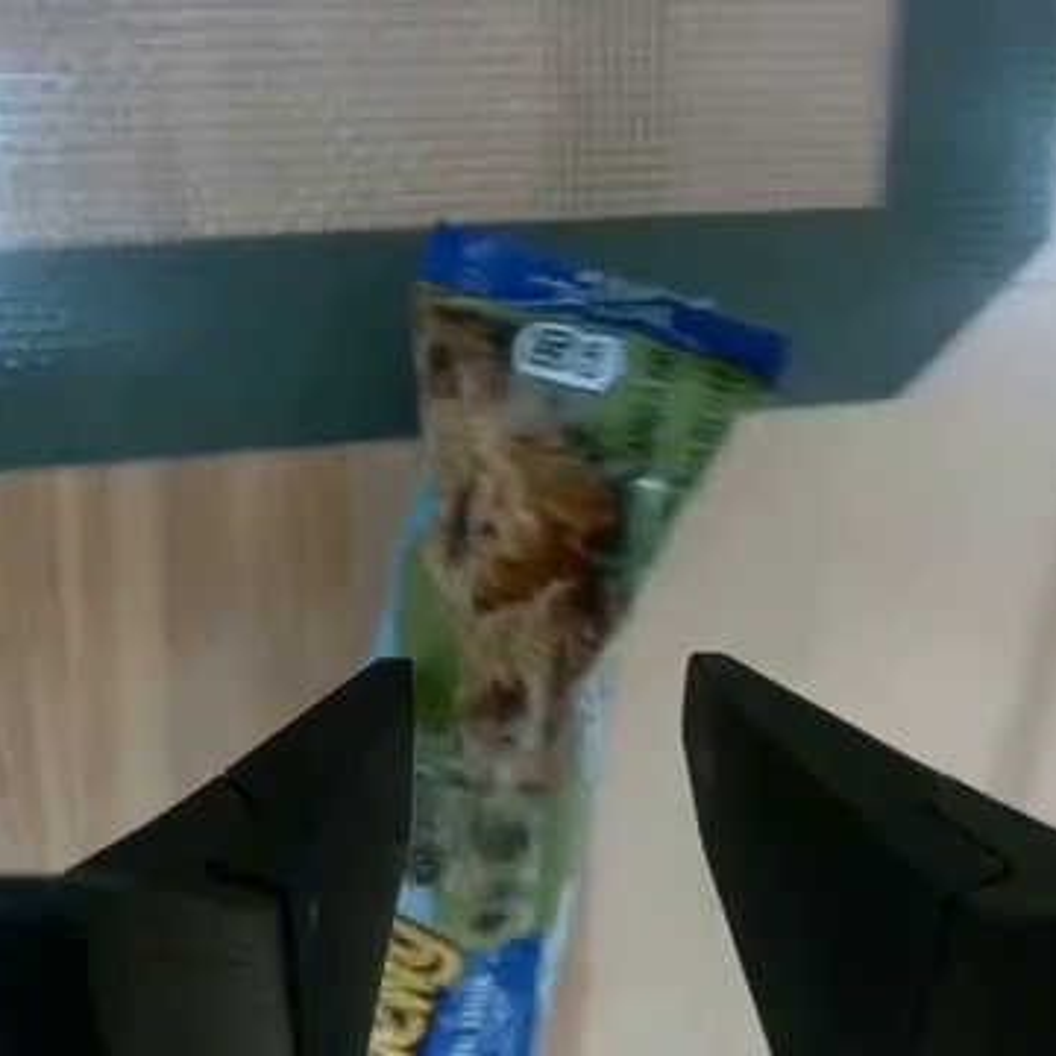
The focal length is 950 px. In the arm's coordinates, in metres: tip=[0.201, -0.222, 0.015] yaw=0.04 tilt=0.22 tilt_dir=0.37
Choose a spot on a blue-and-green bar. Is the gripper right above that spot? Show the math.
Blue-and-green bar: pixel (538, 558)
Going straight down, the gripper lands at: (550, 689)
Gap right in the image ≈ -0.001 m
Gap up in the image ≈ 0.016 m
Image right, in the arm's axes = (cos(yaw), sin(yaw)) = (cos(0.04), sin(0.04)) = (0.999, 0.040)
Image up, in the arm's axes = (-sin(yaw), cos(yaw)) = (-0.040, 0.999)
Move = gap right * image right + gap up * image up = -0.001 * (0.999, 0.040) + 0.016 * (-0.040, 0.999) = (-0.002, 0.016) m
Target = tip + move = (0.201, -0.222) + (-0.002, 0.016) = (0.199, -0.206) m
Distance to move = sqrt((-0.002)^2 + 0.016^2) = 0.016 m
Lined up (within 0.02 m)? 0.016 < 0.02, so yes
